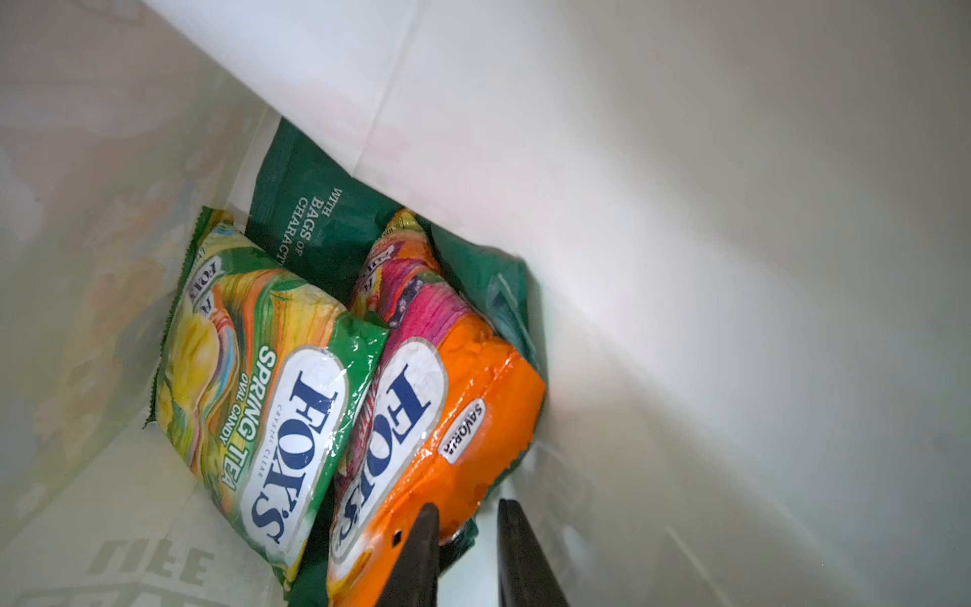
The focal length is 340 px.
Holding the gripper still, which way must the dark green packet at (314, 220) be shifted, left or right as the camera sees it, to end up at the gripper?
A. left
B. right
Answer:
B
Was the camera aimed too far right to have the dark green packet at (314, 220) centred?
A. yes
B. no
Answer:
A
